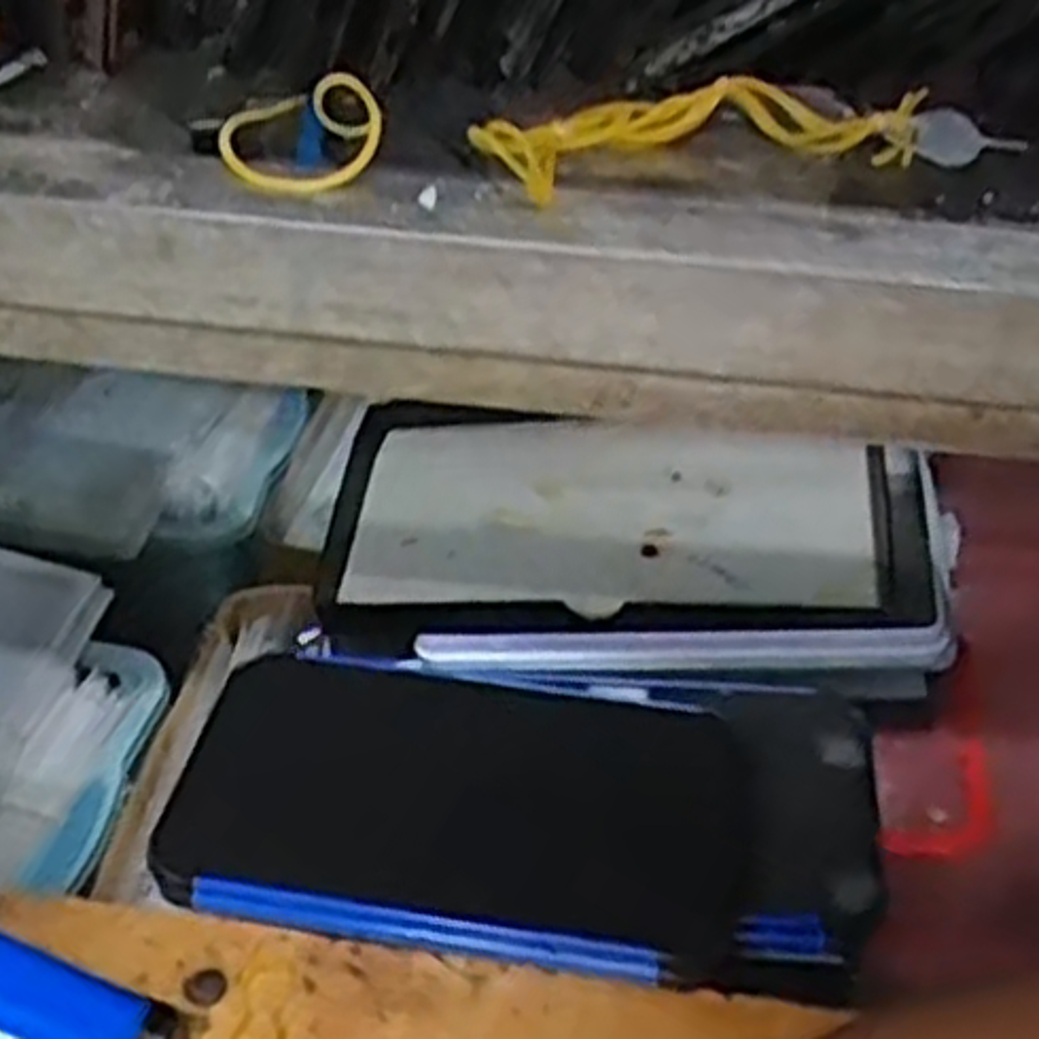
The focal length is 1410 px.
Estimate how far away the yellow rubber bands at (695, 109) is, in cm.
28.9
